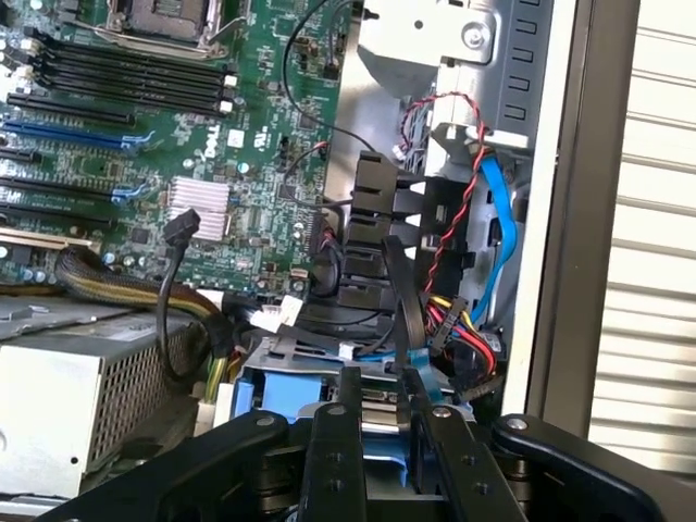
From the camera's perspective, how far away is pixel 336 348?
10.50 inches

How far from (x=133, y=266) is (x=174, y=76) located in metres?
0.154

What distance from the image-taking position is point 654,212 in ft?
1.319

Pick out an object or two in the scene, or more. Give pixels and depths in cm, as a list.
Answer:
- disk (381, 399): 21.2 cm

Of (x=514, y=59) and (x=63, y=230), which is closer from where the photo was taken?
(x=514, y=59)

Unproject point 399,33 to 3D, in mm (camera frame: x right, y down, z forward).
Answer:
(33, -148, 270)

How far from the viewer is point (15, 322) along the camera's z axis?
21.5 centimetres

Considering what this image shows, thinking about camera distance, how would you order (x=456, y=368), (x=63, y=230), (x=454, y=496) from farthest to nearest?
(x=63, y=230) > (x=456, y=368) > (x=454, y=496)

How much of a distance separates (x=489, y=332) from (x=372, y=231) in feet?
0.312

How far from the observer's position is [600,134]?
0.205m

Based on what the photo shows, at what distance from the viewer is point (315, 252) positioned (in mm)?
342

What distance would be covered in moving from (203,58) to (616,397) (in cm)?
46.7

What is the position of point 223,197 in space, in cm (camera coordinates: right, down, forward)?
(-9.7, -5.3, 33.4)

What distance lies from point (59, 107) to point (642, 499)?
0.410m

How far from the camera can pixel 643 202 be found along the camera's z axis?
401 millimetres

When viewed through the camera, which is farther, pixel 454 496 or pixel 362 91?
pixel 362 91

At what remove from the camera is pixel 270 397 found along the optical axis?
20.4cm

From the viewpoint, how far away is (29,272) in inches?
12.43
